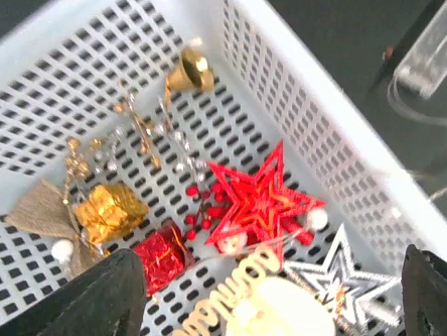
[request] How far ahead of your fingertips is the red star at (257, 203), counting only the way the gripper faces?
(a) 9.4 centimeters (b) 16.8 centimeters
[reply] b
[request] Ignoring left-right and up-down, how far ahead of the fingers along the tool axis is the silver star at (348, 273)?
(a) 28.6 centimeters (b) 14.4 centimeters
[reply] b
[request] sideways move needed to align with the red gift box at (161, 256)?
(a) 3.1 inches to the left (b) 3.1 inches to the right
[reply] a
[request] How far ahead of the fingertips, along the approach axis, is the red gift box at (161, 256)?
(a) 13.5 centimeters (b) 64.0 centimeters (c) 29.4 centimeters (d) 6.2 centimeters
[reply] a
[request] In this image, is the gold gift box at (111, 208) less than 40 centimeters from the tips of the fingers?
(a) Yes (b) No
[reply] a
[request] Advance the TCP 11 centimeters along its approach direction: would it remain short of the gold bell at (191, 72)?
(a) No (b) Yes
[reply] b
